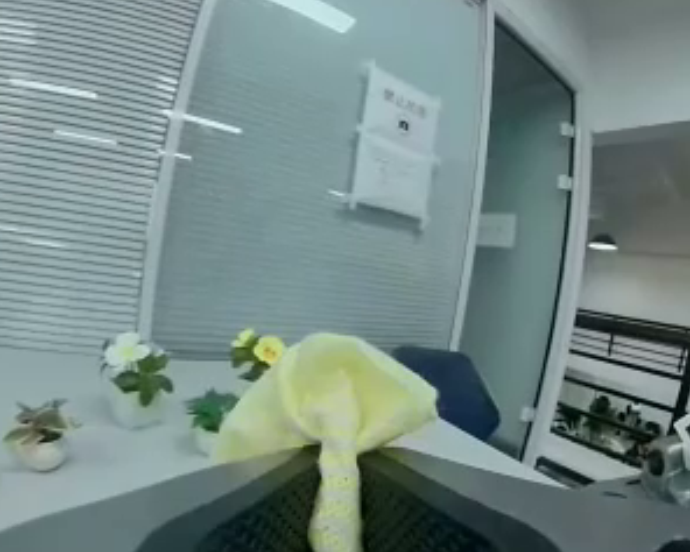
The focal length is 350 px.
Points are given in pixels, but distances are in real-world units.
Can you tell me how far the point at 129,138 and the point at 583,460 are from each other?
2.723 metres

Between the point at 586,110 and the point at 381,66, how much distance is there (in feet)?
5.602

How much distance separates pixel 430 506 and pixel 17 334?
3.289 feet

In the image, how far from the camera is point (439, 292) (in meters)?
1.341

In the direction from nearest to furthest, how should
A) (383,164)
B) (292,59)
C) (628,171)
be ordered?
(292,59), (383,164), (628,171)

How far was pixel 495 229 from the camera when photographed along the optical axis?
7.205 ft

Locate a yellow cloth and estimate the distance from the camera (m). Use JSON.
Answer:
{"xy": [343, 546], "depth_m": 0.089}

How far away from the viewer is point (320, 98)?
101.6cm

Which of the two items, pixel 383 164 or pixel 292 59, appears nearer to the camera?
pixel 292 59

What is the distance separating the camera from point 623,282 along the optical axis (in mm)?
2748

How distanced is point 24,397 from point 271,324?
64.9cm

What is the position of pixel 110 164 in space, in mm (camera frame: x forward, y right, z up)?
(741, -573, 276)

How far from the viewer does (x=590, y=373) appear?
2111 mm

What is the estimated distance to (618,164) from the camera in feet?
8.083

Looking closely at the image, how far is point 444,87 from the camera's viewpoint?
1.267 m

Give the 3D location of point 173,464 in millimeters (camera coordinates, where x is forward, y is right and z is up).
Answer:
(419, -233, -261)

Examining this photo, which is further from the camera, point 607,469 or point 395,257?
point 607,469

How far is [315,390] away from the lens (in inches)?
4.27
